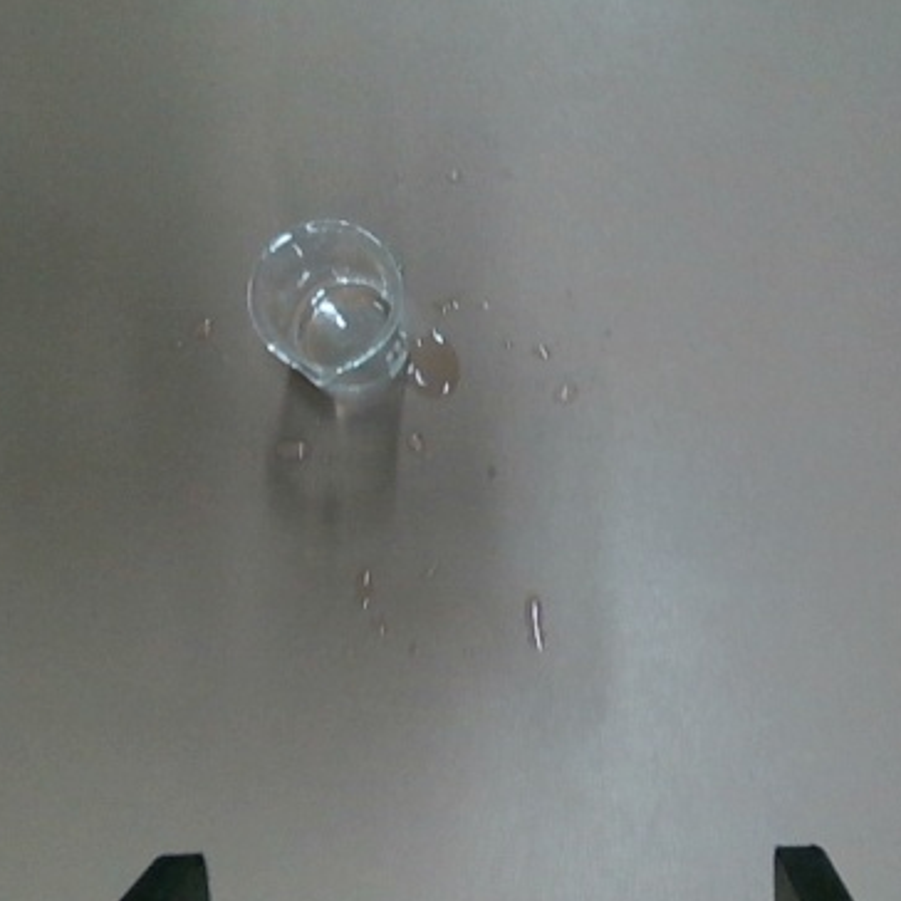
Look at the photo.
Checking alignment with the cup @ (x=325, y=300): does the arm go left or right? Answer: left
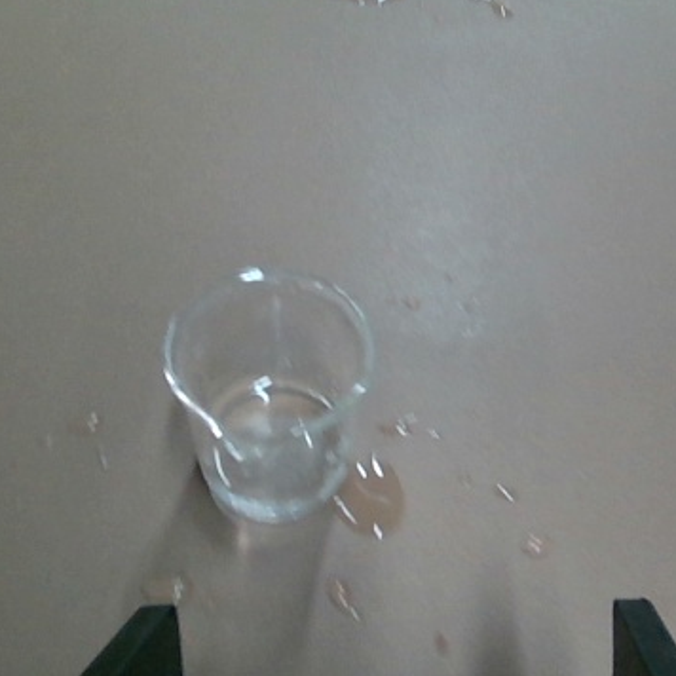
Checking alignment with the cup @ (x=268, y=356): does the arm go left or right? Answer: left
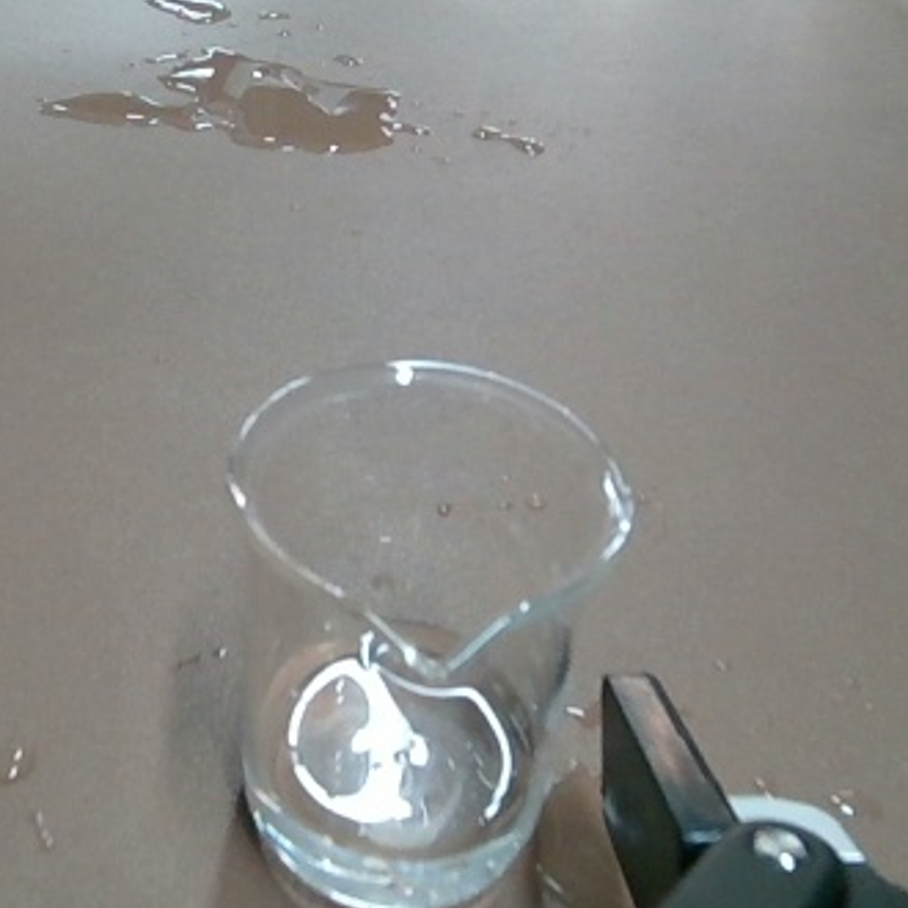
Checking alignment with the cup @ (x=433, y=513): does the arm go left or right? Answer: right
